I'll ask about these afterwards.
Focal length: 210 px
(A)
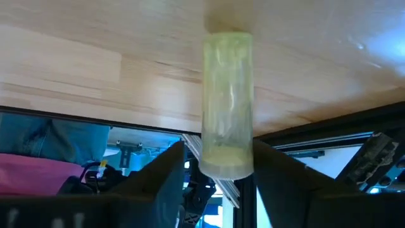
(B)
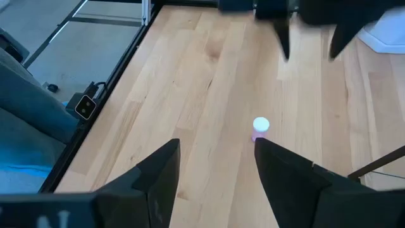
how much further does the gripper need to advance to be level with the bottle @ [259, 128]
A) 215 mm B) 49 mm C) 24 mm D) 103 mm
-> A)
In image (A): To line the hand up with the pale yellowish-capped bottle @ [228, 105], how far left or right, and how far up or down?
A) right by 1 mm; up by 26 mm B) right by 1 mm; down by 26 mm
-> A)
